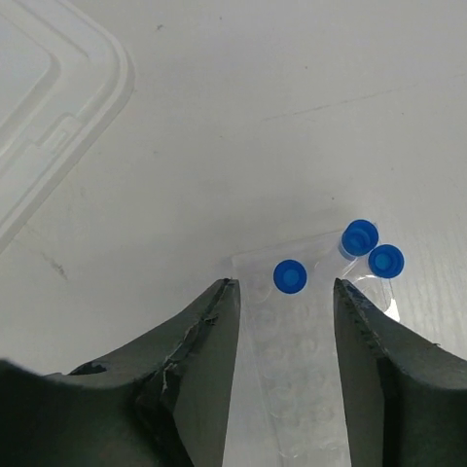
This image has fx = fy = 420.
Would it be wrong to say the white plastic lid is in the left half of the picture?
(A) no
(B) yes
(A)
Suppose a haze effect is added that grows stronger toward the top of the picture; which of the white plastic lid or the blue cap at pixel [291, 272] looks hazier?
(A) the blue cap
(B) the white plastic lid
(B)
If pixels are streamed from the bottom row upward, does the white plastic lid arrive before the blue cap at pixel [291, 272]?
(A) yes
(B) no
(B)
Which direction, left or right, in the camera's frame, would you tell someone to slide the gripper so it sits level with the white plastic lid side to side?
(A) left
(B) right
(A)
